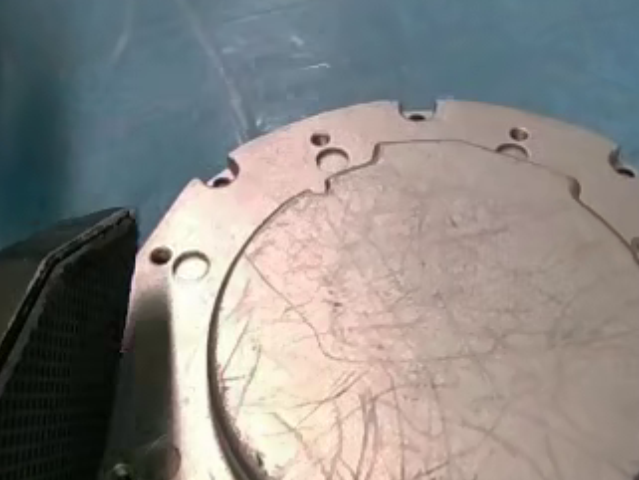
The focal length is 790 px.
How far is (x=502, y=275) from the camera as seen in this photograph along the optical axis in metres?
0.095

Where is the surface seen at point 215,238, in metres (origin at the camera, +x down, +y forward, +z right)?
(0.000, 0.107, -0.014)

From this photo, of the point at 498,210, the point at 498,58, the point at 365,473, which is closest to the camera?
the point at 365,473

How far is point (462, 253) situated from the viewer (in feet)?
0.318

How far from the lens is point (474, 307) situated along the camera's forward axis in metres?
0.092

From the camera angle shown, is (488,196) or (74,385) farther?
(488,196)

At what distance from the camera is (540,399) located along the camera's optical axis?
0.278 feet

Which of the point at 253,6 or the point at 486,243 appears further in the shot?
the point at 253,6

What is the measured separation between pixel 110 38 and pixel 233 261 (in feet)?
0.537

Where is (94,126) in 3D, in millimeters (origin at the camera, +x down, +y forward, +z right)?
(-31, 214, -62)

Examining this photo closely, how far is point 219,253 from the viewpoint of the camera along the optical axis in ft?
0.345

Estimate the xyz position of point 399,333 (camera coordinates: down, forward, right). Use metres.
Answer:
(0.010, 0.090, 0.009)

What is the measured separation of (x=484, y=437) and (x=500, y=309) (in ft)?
0.052

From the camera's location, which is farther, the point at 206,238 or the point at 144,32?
the point at 144,32

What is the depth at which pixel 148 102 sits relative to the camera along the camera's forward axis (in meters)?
0.216

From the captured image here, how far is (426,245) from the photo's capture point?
0.098 meters

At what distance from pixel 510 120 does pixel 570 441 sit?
5.2cm

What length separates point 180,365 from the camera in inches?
3.75

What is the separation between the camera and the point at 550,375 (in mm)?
86

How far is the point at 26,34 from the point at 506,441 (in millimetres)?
220

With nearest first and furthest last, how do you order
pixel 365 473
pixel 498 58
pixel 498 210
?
pixel 365 473
pixel 498 210
pixel 498 58

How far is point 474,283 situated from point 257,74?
0.137 meters
